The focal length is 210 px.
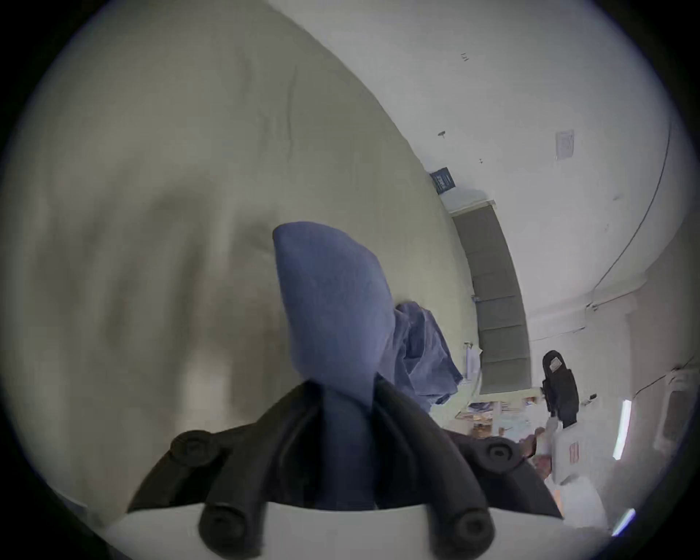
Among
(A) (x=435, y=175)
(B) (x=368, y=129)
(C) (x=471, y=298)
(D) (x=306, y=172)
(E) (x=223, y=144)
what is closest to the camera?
(E) (x=223, y=144)

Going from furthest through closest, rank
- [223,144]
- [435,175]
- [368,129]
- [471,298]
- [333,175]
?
[435,175], [471,298], [368,129], [333,175], [223,144]

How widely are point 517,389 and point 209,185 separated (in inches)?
48.18

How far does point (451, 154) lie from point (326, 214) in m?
1.098

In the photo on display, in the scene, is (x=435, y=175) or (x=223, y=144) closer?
(x=223, y=144)

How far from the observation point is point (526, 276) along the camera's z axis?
5.613ft

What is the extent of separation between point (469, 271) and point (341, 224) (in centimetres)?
102.8

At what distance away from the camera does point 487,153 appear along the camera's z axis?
85.2 cm

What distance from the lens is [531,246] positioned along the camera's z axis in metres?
1.507

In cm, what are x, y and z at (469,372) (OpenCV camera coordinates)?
(50.0, 38.3, 72.2)

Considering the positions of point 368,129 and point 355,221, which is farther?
point 368,129

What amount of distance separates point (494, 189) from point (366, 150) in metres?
1.201

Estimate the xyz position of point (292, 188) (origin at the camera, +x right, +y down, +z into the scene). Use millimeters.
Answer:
(-60, -95, 193)

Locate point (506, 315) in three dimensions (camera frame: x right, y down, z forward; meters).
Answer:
(0.793, 0.175, 0.846)

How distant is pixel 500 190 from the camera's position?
106.0 cm

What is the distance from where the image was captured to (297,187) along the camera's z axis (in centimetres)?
19.9

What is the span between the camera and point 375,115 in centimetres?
54.0

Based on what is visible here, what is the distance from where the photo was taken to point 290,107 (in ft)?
0.691

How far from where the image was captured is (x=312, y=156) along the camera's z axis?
0.230 meters

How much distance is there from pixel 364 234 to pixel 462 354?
0.628 m

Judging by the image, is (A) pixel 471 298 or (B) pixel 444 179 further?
(B) pixel 444 179

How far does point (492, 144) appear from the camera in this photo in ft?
2.593

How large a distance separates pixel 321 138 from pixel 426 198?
1.830ft
